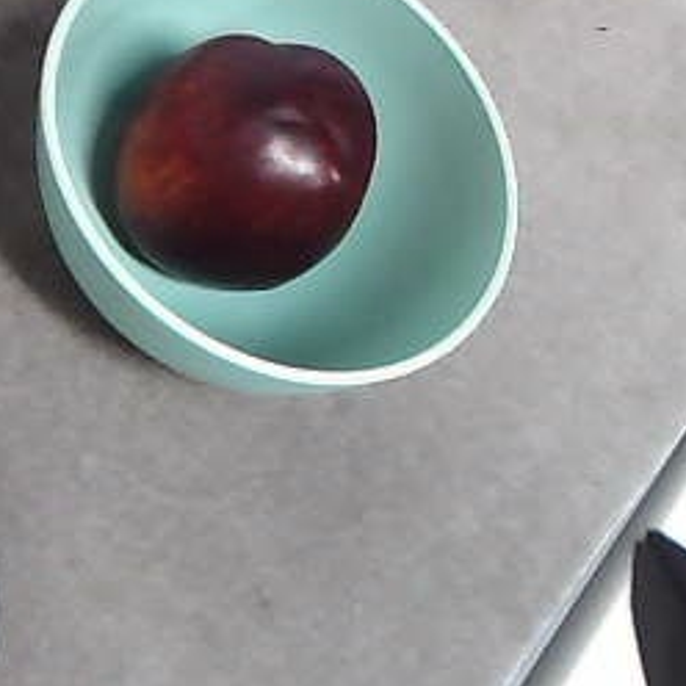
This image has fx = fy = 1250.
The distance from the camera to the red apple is 0.286m.
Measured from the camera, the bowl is 0.322m away.
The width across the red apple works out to 0.059m.
